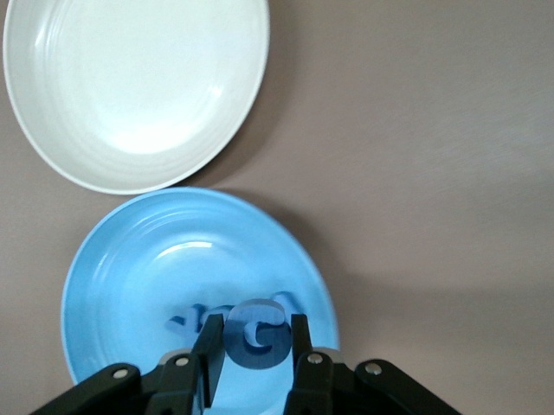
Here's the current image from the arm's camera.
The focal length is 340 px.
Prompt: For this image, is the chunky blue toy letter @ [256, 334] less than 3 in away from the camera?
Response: No.

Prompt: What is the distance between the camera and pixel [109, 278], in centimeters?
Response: The camera is 24.6 cm from pixel [109, 278].

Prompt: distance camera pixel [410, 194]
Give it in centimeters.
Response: Its depth is about 21.3 cm.

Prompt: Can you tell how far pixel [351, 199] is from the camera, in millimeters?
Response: That's 221 mm.

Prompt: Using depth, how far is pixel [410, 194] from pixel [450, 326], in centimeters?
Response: About 8.8 cm.

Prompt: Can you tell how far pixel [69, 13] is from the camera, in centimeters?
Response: Estimated at 25.2 cm.

